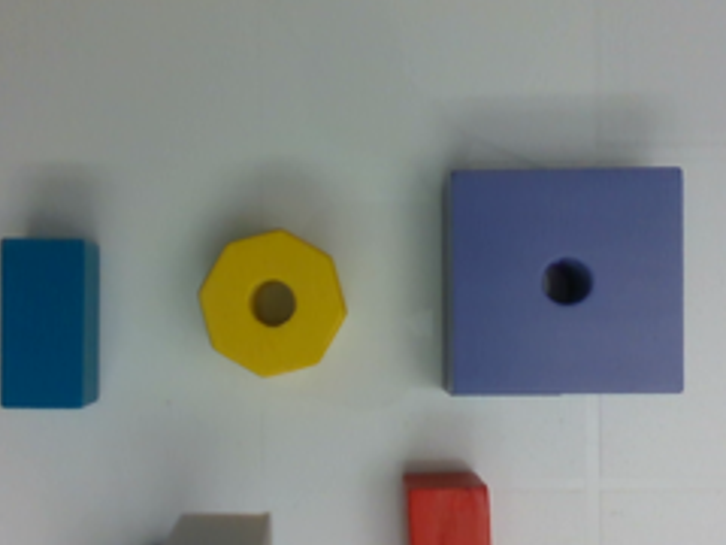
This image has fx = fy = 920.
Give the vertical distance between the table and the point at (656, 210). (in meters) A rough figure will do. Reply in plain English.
Its height is 0.03 metres.
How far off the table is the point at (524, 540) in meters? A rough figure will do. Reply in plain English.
It's 0.00 metres up.
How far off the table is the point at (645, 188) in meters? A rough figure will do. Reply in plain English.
It's 0.03 metres up.
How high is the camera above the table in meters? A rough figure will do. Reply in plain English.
The camera is at 0.35 metres.
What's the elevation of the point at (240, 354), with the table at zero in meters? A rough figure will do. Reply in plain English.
It's 0.03 metres up.
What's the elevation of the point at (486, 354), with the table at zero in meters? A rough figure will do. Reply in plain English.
Its height is 0.03 metres.
